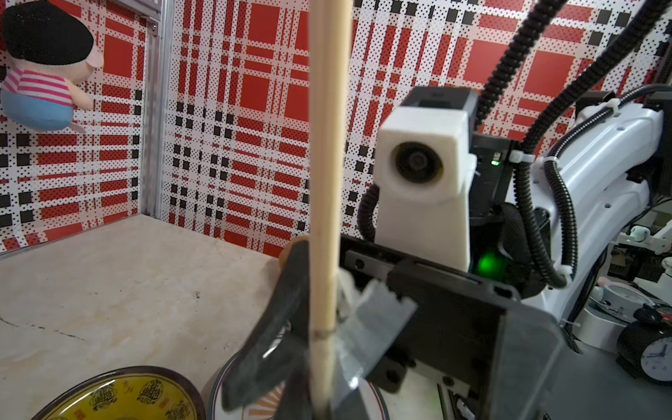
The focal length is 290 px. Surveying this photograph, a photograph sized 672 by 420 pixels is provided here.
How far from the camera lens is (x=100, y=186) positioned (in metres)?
0.616

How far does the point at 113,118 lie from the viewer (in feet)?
1.989

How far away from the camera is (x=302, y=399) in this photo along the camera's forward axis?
72 millimetres

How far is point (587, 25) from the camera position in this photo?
0.547m

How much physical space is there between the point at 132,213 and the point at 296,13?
60.6 centimetres

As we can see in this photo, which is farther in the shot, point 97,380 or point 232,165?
point 232,165

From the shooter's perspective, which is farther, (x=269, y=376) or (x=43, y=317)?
(x=43, y=317)

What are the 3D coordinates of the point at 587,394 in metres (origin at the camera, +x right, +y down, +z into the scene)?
(0.396, 0.272, 0.492)

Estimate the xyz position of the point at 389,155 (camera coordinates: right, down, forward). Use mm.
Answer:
(24, -24, 134)

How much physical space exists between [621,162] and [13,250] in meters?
0.886

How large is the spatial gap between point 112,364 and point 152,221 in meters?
0.415

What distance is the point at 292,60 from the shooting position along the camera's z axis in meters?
0.632

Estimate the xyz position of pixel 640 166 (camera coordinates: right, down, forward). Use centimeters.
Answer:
(32.2, -4.4, 32.8)

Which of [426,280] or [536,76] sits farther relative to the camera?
[536,76]

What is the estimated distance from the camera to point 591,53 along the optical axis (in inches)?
21.90

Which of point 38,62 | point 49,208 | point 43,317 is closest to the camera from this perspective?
point 43,317

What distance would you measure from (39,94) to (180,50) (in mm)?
345

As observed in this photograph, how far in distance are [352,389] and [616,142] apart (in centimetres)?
37.6

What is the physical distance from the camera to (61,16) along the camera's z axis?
0.391 meters

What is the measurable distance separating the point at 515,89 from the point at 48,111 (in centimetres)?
80.7

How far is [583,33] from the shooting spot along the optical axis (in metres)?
0.551

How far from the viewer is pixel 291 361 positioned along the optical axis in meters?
0.144

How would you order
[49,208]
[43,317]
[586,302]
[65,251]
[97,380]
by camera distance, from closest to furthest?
[97,380], [43,317], [65,251], [49,208], [586,302]
